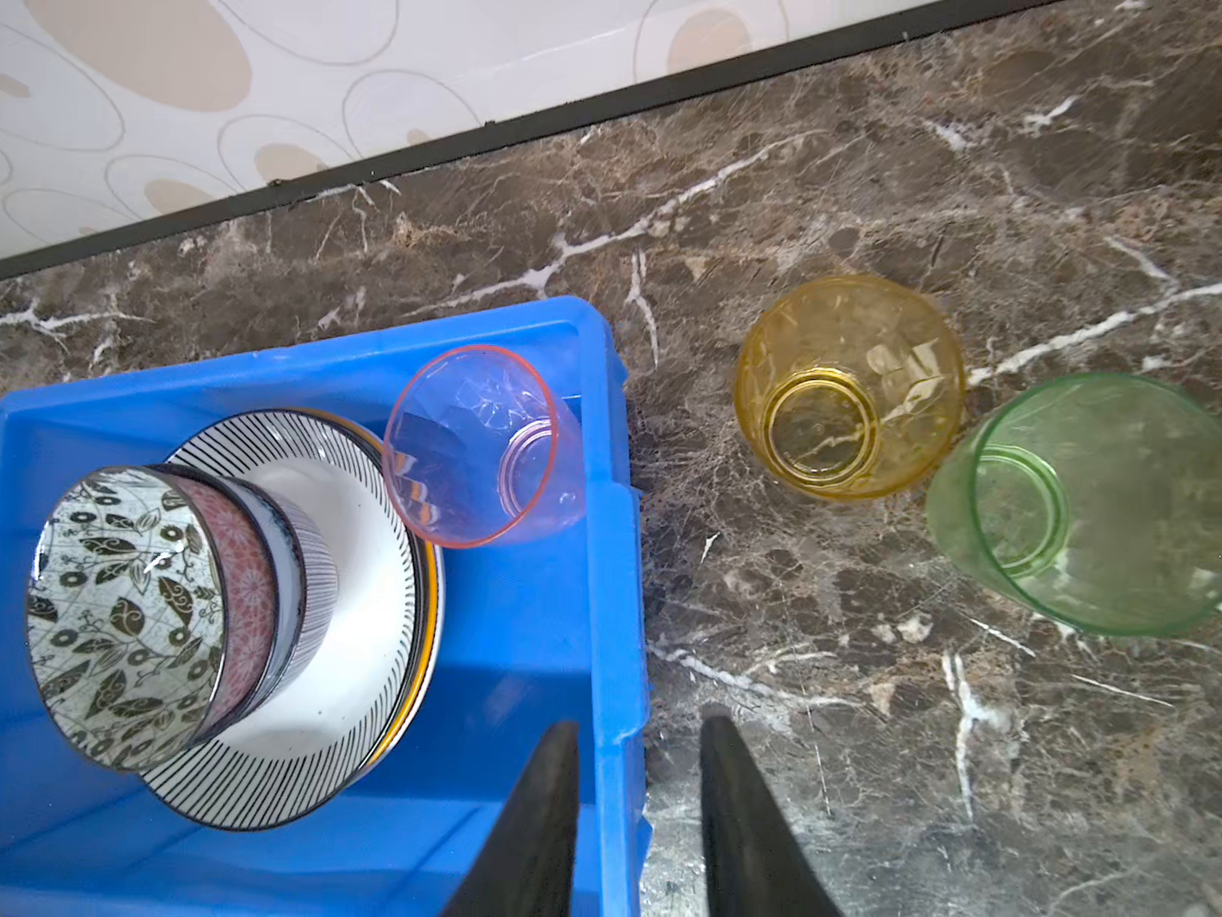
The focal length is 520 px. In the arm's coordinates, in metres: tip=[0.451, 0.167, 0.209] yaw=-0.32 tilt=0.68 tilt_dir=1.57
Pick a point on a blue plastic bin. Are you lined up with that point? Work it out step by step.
Blue plastic bin: at (622, 556)
Where the gripper would land if it went straight down: (722, 616)
Gap right in the image ≈ -0.030 m
Gap up in the image ≈ 0.031 m
Image right, in the arm's axes = (cos(yaw), sin(yaw)) = (cos(-0.32), sin(-0.32)) = (0.949, -0.315)
Image up, in the arm's axes = (-sin(yaw), cos(yaw)) = (0.315, 0.949)
Move = gap right * image right + gap up * image up = -0.030 * (0.949, -0.315) + 0.031 * (0.315, 0.949) = (-0.019, 0.039) m
New position = tip + move = (0.451, 0.167) + (-0.019, 0.039) = (0.432, 0.206) m
Length of the move = sqrt((-0.019)^2 + 0.039^2) = 0.043 m
Lined up (within 0.02 m)? 0.043 >= 0.02, so no
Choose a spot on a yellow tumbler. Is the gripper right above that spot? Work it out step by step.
Yellow tumbler: at (847, 388)
Where the gripper would land if it went straight down: (722, 616)
Gap right in the image ≈ 0.070 m
Gap up in the image ≈ 0.115 m
Image right, in the arm's axes = (cos(yaw), sin(yaw)) = (cos(-0.32), sin(-0.32)) = (0.949, -0.315)
Image up, in the arm's axes = (-sin(yaw), cos(yaw)) = (0.315, 0.949)
Move = gap right * image right + gap up * image up = 0.070 * (0.949, -0.315) + 0.115 * (0.315, 0.949) = (0.103, 0.087) m
New position = tip + move = (0.451, 0.167) + (0.103, 0.087) = (0.554, 0.254) m
Length of the move = sqrt(0.103^2 + 0.087^2) = 0.135 m
Lined up (within 0.02 m)? 0.135 >= 0.02, so no
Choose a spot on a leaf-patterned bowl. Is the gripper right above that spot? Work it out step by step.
Leaf-patterned bowl: at (121, 612)
Where the gripper would land if it went straight down: (722, 616)
Gap right in the image ≈ -0.281 m
Gap up in the image ≈ 0.006 m
Image right, in the arm's axes = (cos(yaw), sin(yaw)) = (cos(-0.32), sin(-0.32)) = (0.949, -0.315)
Image up, in the arm's axes = (-sin(yaw), cos(yaw)) = (0.315, 0.949)
Move = gap right * image right + gap up * image up = -0.281 * (0.949, -0.315) + 0.006 * (0.315, 0.949) = (-0.265, 0.094) m
New position = tip + move = (0.451, 0.167) + (-0.265, 0.094) = (0.186, 0.261) m
Length of the move = sqrt((-0.265)^2 + 0.094^2) = 0.281 m
Lined up (within 0.02 m)? 0.281 >= 0.02, so no
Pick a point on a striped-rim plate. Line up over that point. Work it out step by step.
Striped-rim plate: at (350, 635)
Where the gripper would land if it went straight down: (722, 616)
Gap right in the image ≈ -0.207 m
Gap up in the image ≈ -0.011 m
Image right, in the arm's axes = (cos(yaw), sin(yaw)) = (cos(-0.32), sin(-0.32)) = (0.949, -0.315)
Image up, in the arm's axes = (-sin(yaw), cos(yaw)) = (0.315, 0.949)
Move = gap right * image right + gap up * image up = -0.207 * (0.949, -0.315) + (-0.011) * (0.315, 0.949) = (-0.200, 0.055) m
New position = tip + move = (0.451, 0.167) + (-0.200, 0.055) = (0.251, 0.222) m
Length of the move = sqrt((-0.200)^2 + 0.055^2) = 0.207 m
Already lined up (within 0.02 m)? 0.207 >= 0.02, so no
